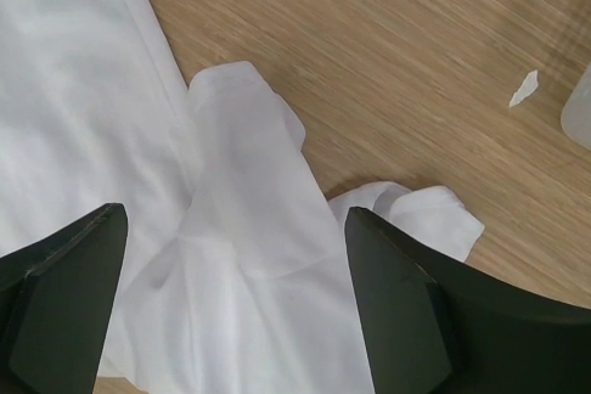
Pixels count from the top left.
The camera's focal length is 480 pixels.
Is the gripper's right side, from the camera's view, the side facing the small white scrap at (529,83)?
yes
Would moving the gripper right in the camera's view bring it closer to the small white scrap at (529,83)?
yes
